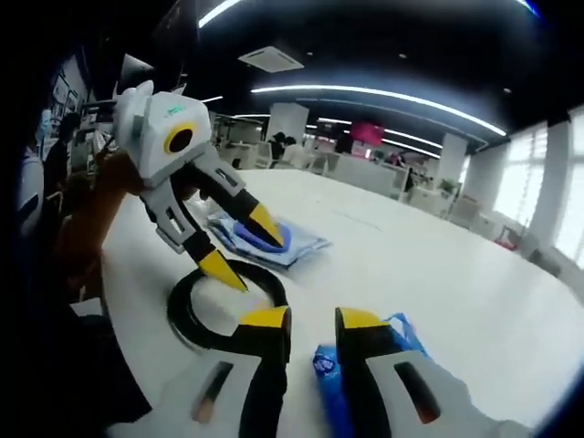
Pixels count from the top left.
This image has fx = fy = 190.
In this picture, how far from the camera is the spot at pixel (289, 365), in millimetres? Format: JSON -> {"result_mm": 135}
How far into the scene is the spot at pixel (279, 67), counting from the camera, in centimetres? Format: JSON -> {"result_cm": 288.6}
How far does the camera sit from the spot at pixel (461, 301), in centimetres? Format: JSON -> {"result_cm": 24.8}
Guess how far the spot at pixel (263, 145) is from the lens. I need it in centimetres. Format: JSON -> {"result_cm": 363.1}
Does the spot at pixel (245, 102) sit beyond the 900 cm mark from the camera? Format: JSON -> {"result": false}
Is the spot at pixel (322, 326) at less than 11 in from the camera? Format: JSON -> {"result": true}
